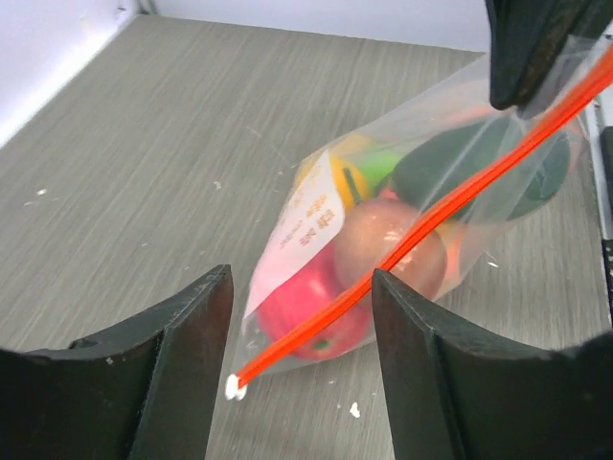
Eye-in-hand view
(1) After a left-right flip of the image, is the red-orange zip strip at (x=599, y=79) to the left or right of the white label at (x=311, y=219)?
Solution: left
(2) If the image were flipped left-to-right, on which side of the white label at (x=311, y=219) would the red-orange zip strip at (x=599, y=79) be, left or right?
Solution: left
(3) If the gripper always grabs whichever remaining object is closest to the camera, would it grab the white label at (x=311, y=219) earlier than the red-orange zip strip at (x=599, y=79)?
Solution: no
